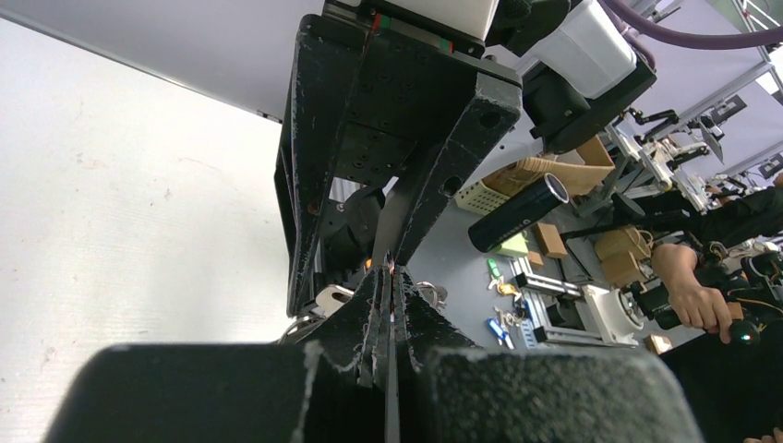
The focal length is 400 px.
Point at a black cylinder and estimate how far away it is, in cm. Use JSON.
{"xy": [534, 202], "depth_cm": 77.5}
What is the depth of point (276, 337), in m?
0.48
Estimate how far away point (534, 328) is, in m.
0.85
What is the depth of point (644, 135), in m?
3.28
